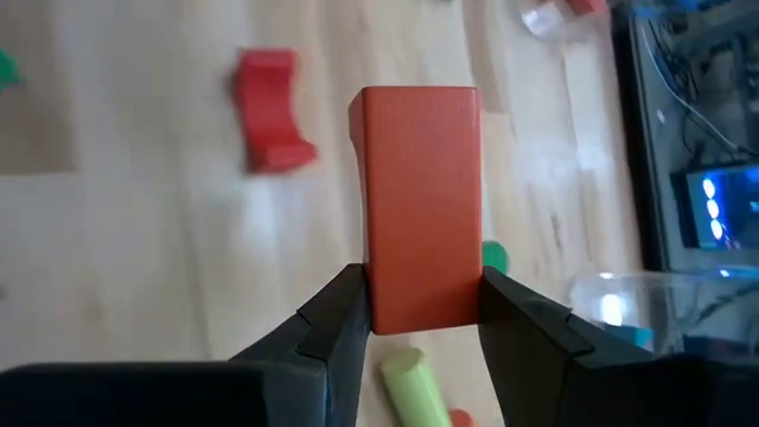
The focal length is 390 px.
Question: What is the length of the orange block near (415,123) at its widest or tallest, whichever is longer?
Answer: 5.8 cm

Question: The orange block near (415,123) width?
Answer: 2.8 cm

